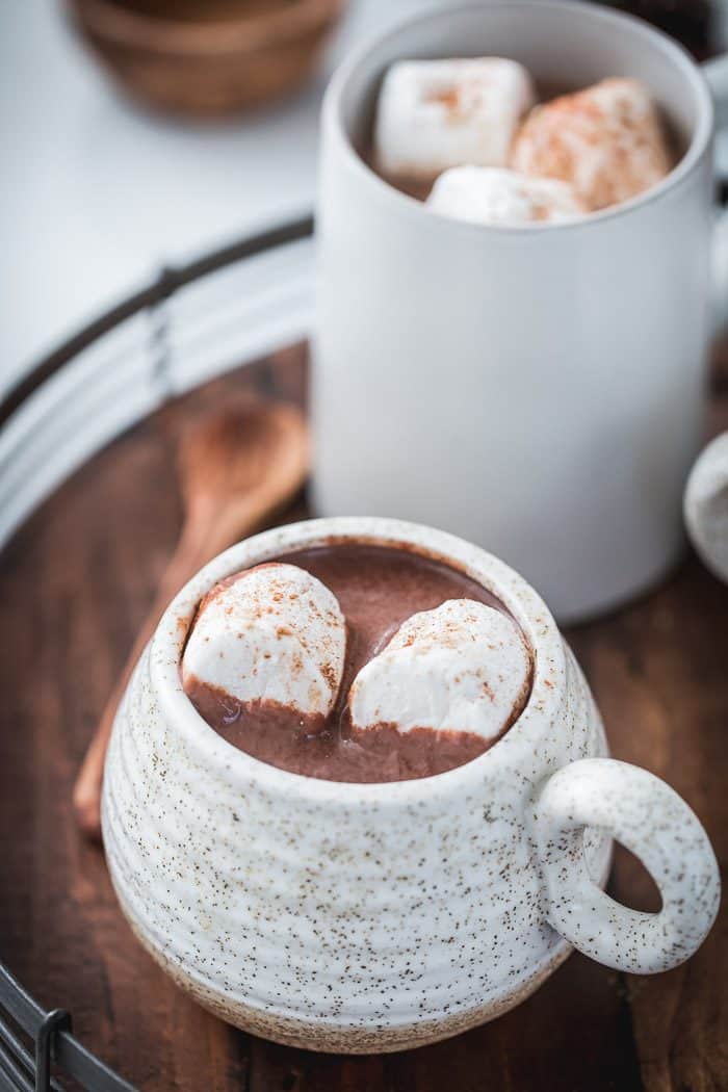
Tell me which of the mug rim at (358,791) and the wooden spoon sits nearer to the lens.
A. the mug rim
B. the wooden spoon
A
Could you work out the distance between the mug rim at (358,791) and the wooden spoon at (214,520)?
A. 0.376 metres
B. 0.178 metres
B
Camera distance of the spot at pixel (283,407)?
A. 0.251 metres
B. 0.604 metres
C. 0.389 metres
D. 0.162 metres
B
What distance is the toasted marshmallow at (445,674) from the camera at?
A. 0.409 metres
B. 0.644 metres
A
what depth is the spot at pixel (487,646) at
A. 1.302 metres
B. 0.415 metres
C. 0.735 metres
D. 2.306 metres
B
How far is the spot at pixel (263,589) from me, looking through this camera?
A. 0.204 metres
B. 0.425 metres
B
From the spot at pixel (263,589), how far is the toasted marshmallow at (445,674)?
A. 0.026 metres
B. 0.042 metres
B
